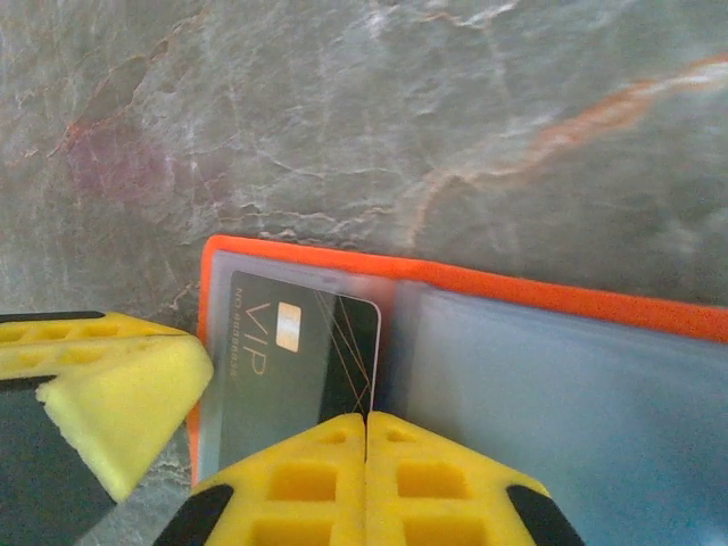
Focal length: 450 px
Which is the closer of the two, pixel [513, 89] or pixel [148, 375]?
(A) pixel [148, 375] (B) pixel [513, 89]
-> B
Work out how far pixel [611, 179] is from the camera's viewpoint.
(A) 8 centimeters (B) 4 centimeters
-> A
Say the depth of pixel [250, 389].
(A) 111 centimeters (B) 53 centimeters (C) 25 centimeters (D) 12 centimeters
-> D
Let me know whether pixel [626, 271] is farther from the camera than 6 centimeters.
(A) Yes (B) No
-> A
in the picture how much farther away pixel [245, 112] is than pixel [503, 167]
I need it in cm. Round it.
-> 4 centimeters
